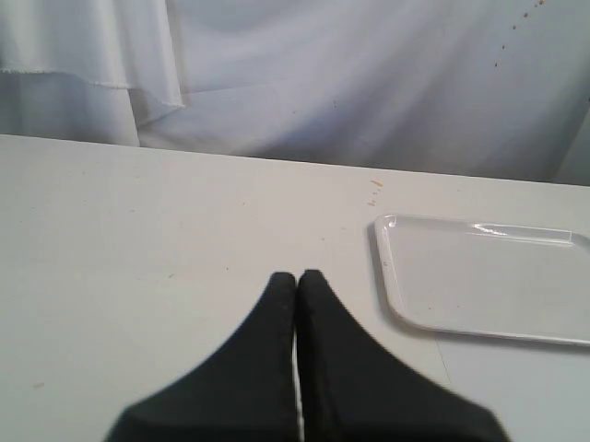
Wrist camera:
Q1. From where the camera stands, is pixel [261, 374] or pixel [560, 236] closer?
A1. pixel [261, 374]

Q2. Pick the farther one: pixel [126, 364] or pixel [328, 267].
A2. pixel [328, 267]

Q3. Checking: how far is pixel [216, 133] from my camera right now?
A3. 36.3 inches

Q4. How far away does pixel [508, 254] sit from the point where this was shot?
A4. 20.7 inches

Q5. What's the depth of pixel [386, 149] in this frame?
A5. 36.4 inches

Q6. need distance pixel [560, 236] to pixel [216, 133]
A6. 24.8 inches

